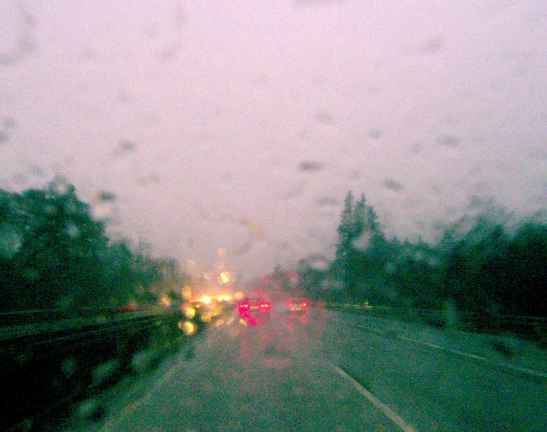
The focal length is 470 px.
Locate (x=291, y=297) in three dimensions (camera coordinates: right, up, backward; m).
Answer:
(1.49, -7.06, -40.99)

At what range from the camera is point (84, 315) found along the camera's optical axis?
1095 centimetres

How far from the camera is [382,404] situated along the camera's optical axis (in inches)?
253

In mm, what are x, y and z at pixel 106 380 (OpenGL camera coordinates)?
(-3067, -2933, -8160)

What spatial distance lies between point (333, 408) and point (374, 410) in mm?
594

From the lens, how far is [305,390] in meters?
7.34

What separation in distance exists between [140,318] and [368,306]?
28.8m

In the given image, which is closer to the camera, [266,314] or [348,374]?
[348,374]

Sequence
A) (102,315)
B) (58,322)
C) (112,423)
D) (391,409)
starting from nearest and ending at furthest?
(112,423) → (391,409) → (58,322) → (102,315)

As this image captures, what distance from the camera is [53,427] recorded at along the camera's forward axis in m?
5.24

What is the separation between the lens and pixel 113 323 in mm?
13628

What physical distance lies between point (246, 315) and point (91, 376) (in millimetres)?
19369

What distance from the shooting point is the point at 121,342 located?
13.4 metres

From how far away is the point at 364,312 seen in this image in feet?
136

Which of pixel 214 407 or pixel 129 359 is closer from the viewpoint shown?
pixel 214 407

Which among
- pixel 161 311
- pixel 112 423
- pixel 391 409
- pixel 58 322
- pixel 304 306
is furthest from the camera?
pixel 304 306

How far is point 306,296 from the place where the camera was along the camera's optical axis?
4125 cm

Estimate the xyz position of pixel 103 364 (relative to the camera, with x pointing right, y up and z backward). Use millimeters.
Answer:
(-3446, -2931, -9072)

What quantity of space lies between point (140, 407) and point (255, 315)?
20284 millimetres

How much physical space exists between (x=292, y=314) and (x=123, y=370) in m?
32.4

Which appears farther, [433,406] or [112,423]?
[433,406]

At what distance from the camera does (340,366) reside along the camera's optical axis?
10034mm

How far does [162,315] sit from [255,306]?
7594mm
